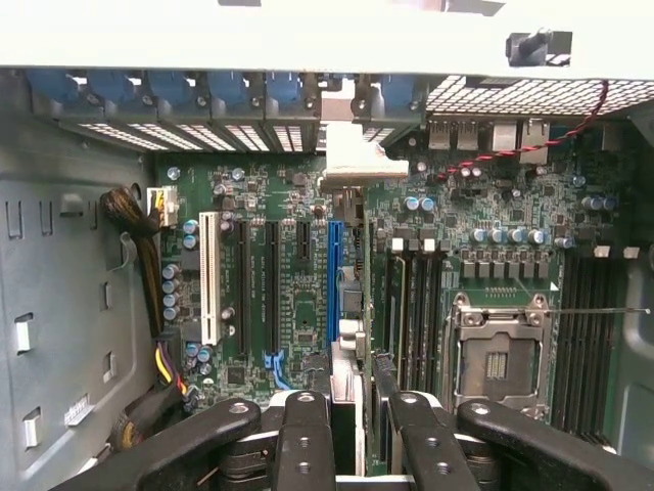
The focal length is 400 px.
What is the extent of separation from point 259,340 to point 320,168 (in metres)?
0.122

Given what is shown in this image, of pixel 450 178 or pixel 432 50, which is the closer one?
pixel 432 50

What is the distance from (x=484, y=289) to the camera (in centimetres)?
27.6

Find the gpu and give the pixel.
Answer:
[348,307]

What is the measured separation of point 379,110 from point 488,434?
0.116 m

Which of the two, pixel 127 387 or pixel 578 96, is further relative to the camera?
pixel 127 387

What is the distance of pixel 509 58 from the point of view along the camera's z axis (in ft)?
0.379

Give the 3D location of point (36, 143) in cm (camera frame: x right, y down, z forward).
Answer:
(-11.2, -4.1, 15.4)

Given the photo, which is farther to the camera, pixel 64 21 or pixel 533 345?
pixel 533 345

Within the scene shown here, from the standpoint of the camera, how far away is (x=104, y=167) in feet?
0.677

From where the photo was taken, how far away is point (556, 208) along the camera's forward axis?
27.2 centimetres

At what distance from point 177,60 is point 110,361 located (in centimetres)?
17.1

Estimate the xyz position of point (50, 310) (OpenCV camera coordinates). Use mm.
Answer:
(-114, 25, 165)

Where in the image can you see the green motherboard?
[512, 234]

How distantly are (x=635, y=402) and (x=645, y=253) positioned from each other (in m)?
0.104

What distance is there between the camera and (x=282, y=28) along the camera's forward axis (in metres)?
0.111

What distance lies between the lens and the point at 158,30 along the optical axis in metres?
0.109

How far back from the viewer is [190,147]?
234mm

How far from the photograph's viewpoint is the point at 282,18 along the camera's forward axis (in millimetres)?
111
